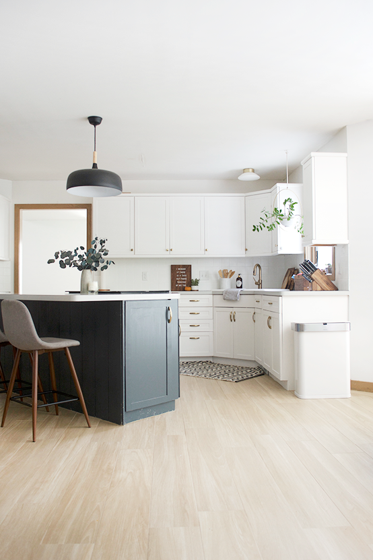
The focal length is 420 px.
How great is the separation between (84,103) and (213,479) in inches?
125

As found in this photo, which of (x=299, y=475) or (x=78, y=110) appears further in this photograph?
(x=78, y=110)

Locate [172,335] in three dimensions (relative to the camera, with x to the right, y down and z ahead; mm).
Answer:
(-119, 451, 3470)

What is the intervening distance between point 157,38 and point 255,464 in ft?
8.90

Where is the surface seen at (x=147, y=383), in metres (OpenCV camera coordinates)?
(-0.30, 0.79, 3.25)

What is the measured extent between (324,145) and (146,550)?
457 cm

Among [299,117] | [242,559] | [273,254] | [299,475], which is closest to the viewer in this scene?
[242,559]

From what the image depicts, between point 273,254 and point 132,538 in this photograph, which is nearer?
point 132,538

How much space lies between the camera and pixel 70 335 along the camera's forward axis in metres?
3.51

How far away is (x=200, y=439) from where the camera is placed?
2845 millimetres

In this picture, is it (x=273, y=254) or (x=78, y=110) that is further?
(x=273, y=254)

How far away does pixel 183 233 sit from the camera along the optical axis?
6.02m

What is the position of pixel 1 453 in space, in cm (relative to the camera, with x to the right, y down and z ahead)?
(-113, 106, 259)

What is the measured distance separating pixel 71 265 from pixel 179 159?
2515 mm

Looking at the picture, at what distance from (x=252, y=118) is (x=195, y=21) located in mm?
1672

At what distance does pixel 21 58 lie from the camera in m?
3.02

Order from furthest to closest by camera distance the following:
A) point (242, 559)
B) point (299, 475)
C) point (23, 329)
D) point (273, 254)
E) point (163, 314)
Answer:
point (273, 254)
point (163, 314)
point (23, 329)
point (299, 475)
point (242, 559)

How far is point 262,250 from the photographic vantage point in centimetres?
579

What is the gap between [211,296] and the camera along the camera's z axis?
567cm

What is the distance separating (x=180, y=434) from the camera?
2937mm

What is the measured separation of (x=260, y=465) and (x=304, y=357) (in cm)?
169

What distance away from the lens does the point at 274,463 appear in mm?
2424

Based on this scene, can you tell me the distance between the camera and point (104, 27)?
264cm
